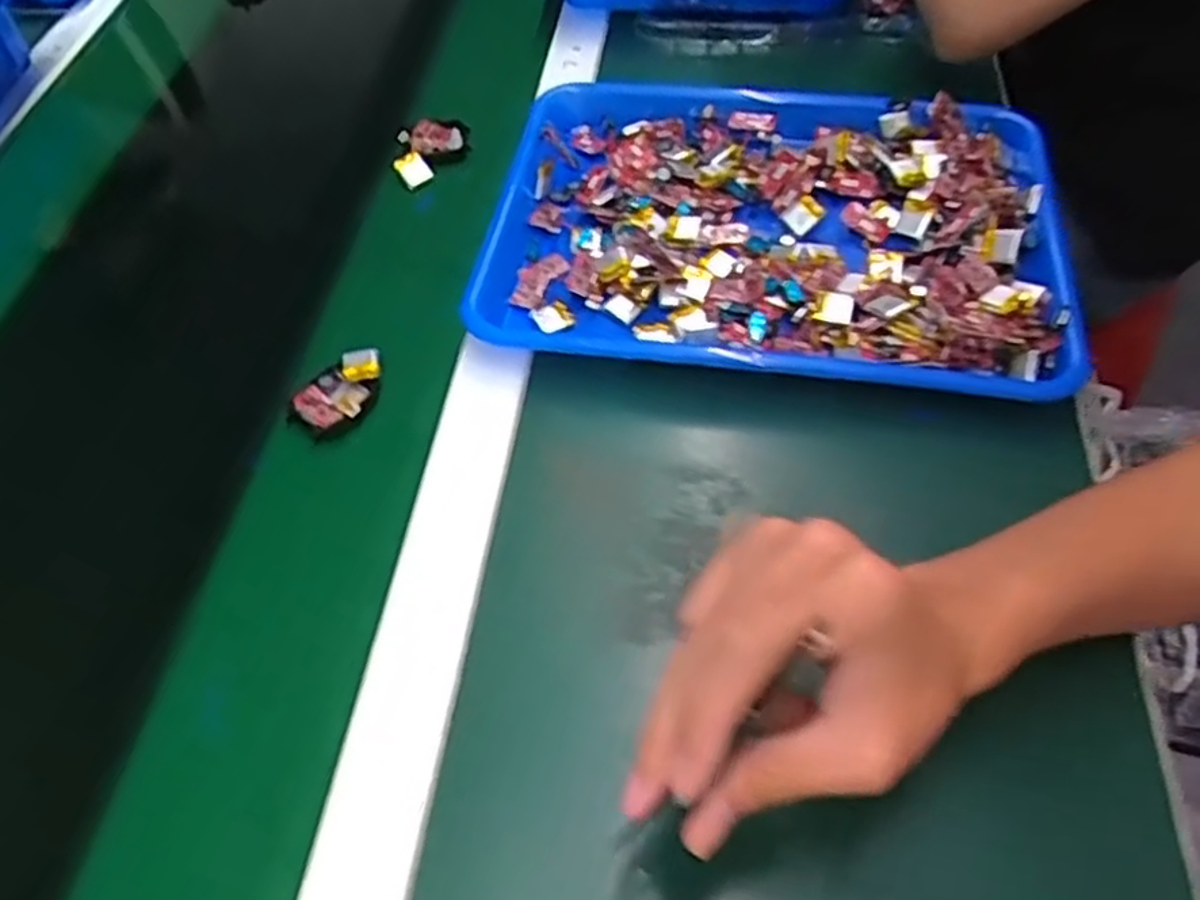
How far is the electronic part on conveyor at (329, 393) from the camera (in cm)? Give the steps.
Edge pixels: (291, 420), (378, 350)
Physical size ≈ 6.3 cm
Apparent size = √((378 − 291)² + (420 − 350)²) = 112 px
Focal length ≈ 870 px
Distance = focal length × physical size / apparent size = 870 × 6.3 / 112 = 48.9 cm
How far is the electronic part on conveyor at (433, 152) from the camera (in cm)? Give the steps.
Edge pixels: (395, 139), (469, 139)
Physical size ≈ 5.3 cm
Apparent size = 469 − 395 = 74 px
Distance = focal length × physical size / apparent size = 870 × 5.3 / 74 = 62.3 cm
